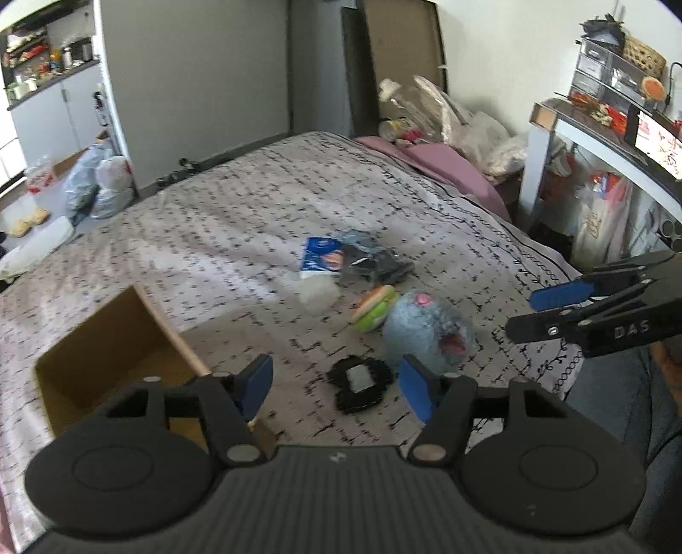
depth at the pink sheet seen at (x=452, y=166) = 24.7 in
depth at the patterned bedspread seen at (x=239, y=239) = 18.4 in
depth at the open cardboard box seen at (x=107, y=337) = 10.3 in
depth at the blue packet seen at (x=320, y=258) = 16.1 in
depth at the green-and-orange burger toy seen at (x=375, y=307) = 12.4 in
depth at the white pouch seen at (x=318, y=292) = 14.3 in
